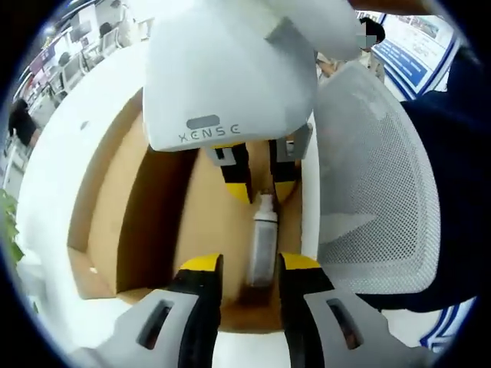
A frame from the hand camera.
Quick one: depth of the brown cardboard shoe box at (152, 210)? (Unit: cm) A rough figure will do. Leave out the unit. 16
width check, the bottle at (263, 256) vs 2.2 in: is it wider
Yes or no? no
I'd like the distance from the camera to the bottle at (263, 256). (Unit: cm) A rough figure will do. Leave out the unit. 17
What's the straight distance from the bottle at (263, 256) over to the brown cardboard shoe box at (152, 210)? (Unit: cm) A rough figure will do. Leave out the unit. 14
